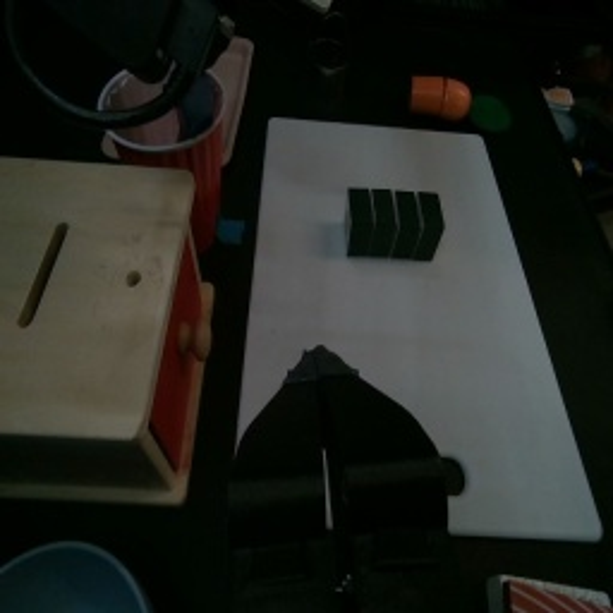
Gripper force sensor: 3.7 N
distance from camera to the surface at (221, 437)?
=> 289 millimetres
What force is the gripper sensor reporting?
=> 3.7 N
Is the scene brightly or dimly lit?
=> Dimly
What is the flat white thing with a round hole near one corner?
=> It looks like a cutting board.
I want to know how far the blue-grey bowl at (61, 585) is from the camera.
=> 218 millimetres
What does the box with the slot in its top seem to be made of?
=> It seems to be made of pale wood.
